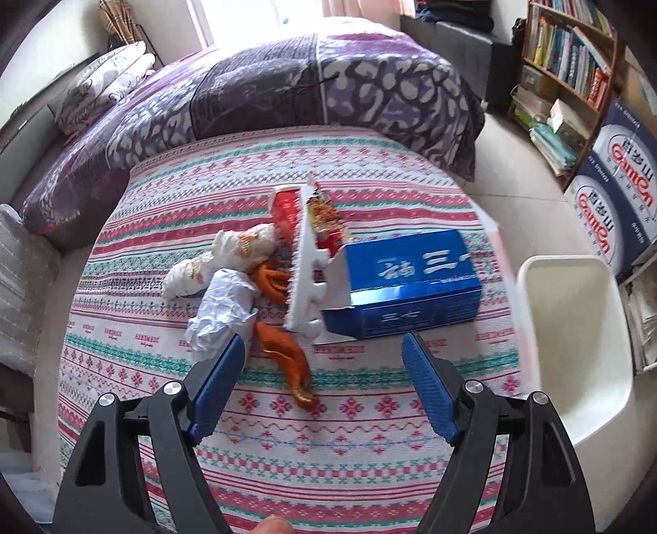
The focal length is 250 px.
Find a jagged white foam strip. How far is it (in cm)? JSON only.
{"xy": [308, 258], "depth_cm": 19.1}
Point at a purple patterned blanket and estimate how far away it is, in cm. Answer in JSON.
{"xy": [354, 71], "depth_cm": 33.3}
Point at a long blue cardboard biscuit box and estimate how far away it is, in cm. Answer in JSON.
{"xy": [418, 280], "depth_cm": 18.1}
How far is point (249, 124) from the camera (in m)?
0.390
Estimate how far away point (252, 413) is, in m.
0.180
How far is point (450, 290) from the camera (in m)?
0.172
